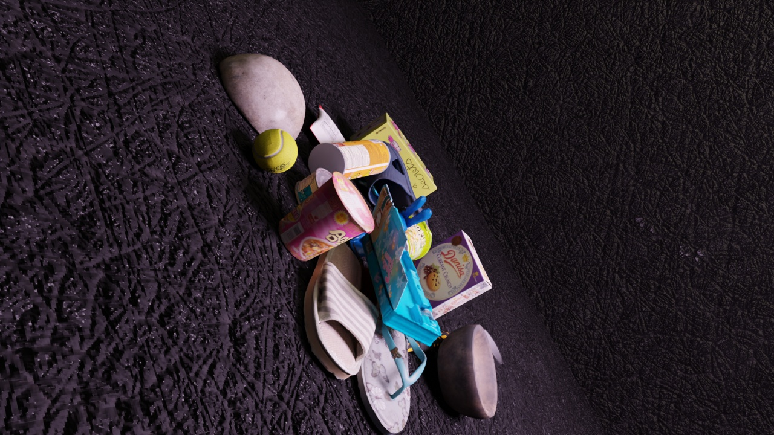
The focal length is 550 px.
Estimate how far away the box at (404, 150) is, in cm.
137.6
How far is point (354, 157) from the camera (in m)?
1.048
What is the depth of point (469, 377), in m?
0.958
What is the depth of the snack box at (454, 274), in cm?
117.7
